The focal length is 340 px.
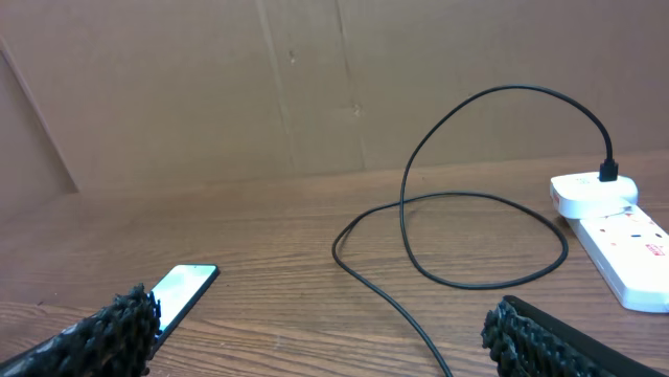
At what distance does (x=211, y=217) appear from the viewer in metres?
0.614

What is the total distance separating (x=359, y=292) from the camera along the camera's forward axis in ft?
1.193

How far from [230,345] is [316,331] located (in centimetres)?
8.7

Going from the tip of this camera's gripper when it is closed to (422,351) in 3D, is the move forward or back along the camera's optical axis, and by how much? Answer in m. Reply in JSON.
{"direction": "forward", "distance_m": 0.191}

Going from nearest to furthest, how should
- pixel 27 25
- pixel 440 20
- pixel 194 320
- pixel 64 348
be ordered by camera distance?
pixel 64 348, pixel 194 320, pixel 440 20, pixel 27 25

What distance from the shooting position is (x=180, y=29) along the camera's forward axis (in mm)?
647

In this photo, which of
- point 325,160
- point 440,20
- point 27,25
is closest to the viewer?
point 440,20

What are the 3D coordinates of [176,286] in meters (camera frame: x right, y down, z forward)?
(-0.198, 0.126, 0.429)

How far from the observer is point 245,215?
58.9 cm

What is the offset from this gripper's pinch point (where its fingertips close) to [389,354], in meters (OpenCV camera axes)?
(0.049, 0.108, 0.194)

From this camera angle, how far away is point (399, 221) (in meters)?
0.471

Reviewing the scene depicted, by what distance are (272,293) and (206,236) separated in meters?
0.213

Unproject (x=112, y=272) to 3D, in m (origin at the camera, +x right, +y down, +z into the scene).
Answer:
(-0.331, 0.129, 0.508)

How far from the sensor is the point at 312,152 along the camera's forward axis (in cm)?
67.6

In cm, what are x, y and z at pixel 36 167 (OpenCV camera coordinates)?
(-80.1, -5.4, 91.0)

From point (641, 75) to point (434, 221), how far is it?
360 mm

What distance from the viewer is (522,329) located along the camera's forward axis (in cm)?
8.3

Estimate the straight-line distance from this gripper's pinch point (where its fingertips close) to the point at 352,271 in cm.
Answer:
29.7

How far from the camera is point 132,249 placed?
561mm

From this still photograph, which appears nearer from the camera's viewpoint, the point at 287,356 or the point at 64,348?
the point at 64,348

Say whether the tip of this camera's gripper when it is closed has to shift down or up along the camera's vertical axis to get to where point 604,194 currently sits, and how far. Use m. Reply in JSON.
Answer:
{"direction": "up", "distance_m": 0.027}

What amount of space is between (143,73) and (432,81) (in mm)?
591

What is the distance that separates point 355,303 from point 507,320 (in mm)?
275

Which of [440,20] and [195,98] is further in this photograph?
[195,98]

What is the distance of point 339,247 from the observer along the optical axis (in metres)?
0.446

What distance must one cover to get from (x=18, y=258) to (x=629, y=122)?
1062 millimetres

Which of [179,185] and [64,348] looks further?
[179,185]
